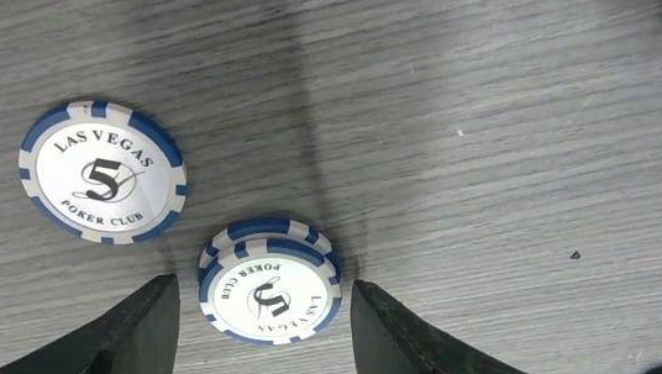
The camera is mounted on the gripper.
From this vantage point, how far off is the point at (632, 243)? [centimetres] Just the number. Answer: 15.6
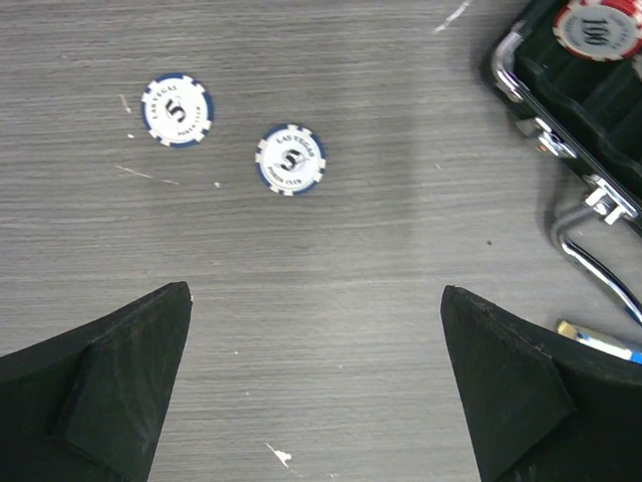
From this vantage point, how far off is the point at (153, 44)? [centimetres] Just the number. Answer: 23.7
